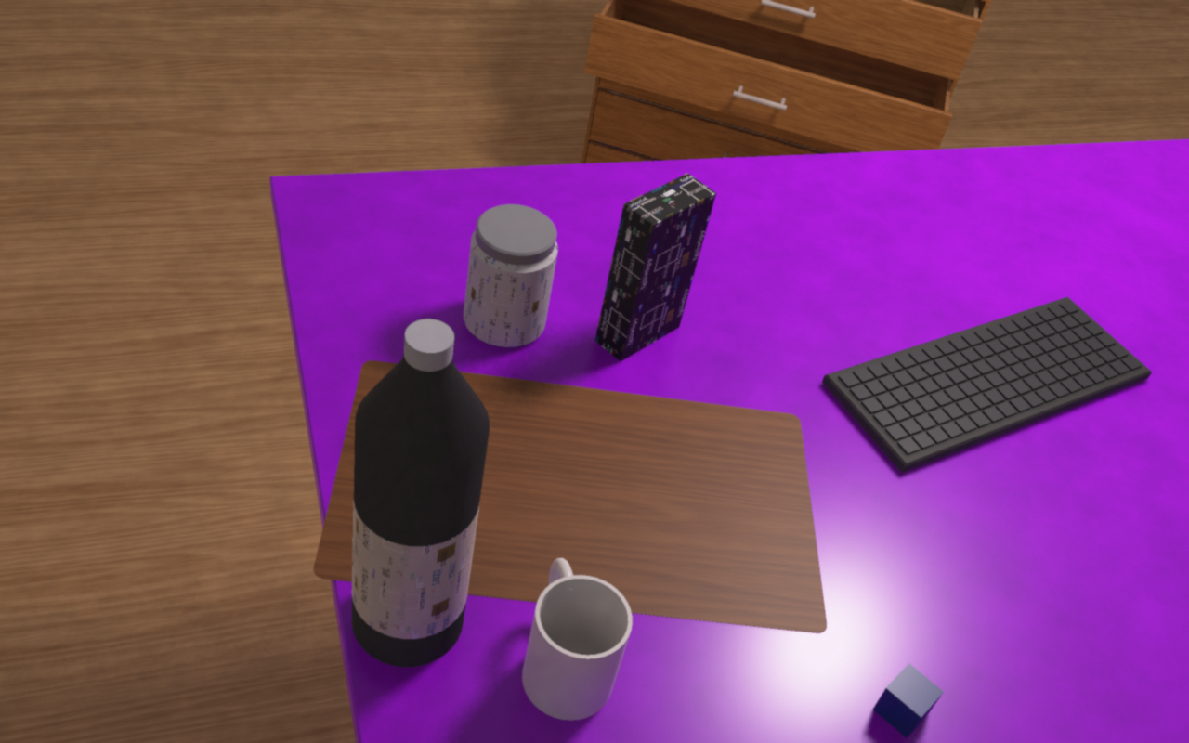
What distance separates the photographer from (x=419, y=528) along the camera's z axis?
79.3cm

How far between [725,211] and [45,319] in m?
1.59

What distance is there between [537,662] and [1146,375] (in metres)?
0.79

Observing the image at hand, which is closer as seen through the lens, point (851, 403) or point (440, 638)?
point (440, 638)

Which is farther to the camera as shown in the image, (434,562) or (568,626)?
(568,626)

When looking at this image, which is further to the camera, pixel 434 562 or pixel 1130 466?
pixel 1130 466

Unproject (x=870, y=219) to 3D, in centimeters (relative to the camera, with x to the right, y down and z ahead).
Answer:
(33.3, -18.3, 143.2)

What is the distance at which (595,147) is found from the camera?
112.51 inches

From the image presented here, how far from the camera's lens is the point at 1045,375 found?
125.0cm

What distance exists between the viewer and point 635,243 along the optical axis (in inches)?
43.14

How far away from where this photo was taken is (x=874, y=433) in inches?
45.63

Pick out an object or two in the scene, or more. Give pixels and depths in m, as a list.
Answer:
- bottle (416, 501): 0.772 m
- block (908, 700): 0.923 m

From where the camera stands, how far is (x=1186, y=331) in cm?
137.1

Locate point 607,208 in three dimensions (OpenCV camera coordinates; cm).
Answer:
(1.5, -18.8, 136.7)

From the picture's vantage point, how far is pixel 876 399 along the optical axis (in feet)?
3.88

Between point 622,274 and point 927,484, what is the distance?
35.3 centimetres

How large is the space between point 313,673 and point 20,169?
148.1cm

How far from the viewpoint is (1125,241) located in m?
1.48
